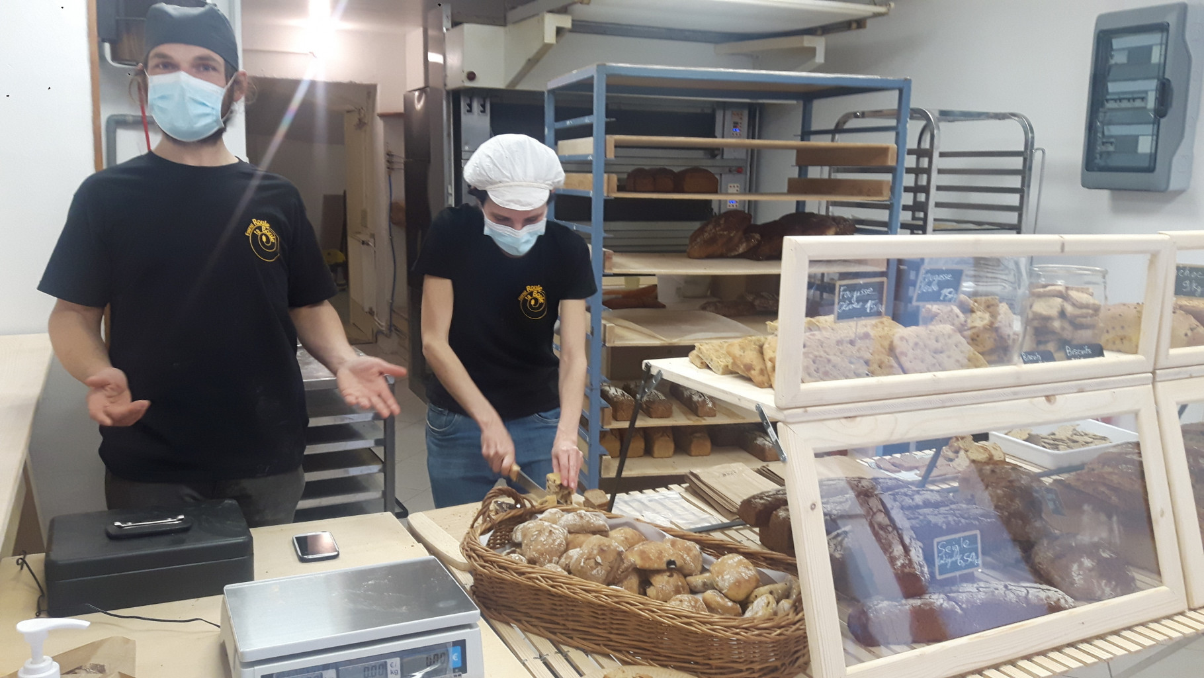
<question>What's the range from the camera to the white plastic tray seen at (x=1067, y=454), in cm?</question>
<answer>Estimated at 197.0 cm.</answer>
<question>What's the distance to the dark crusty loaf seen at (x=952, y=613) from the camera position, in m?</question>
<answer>Close to 1.637 m.</answer>
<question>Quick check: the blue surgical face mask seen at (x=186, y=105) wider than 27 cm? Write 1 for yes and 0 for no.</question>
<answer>0</answer>
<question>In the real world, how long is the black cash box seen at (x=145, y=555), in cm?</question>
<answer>Looks like 29.3 cm.</answer>
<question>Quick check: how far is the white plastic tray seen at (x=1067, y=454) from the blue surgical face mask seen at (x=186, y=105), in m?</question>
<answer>Best guess: 1.650 m.</answer>
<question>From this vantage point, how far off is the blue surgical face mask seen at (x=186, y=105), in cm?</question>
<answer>198.7 cm.</answer>
